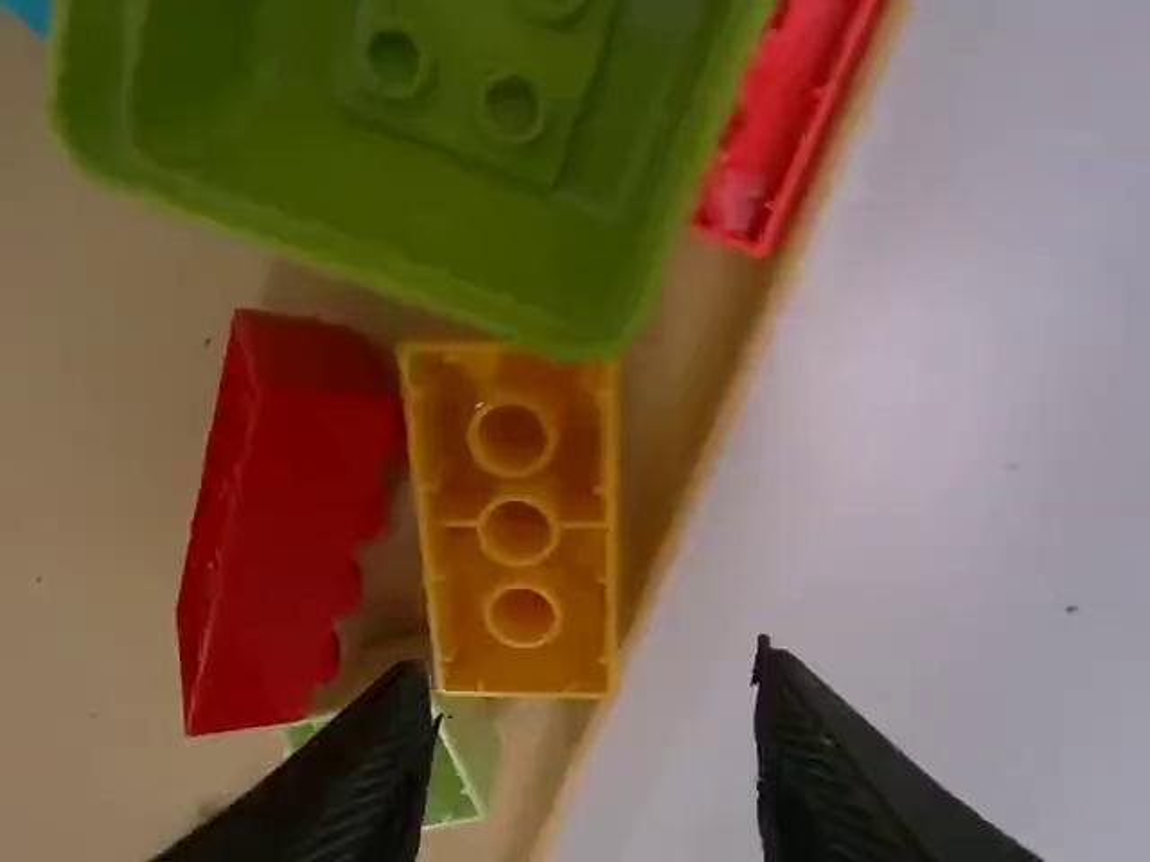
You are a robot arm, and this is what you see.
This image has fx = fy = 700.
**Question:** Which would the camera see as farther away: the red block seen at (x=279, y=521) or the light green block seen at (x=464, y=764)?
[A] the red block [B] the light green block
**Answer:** [B] the light green block

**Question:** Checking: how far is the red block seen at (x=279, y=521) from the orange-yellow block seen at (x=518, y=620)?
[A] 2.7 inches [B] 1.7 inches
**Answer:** [B] 1.7 inches

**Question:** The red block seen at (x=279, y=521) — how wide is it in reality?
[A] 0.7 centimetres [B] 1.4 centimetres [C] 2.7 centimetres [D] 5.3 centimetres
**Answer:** [C] 2.7 centimetres

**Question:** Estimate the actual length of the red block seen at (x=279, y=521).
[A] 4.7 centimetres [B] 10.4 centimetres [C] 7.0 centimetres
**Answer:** [C] 7.0 centimetres

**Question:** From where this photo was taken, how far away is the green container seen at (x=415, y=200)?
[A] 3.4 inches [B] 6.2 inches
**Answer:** [A] 3.4 inches

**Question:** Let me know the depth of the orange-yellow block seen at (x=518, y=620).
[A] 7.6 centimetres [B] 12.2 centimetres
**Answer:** [B] 12.2 centimetres

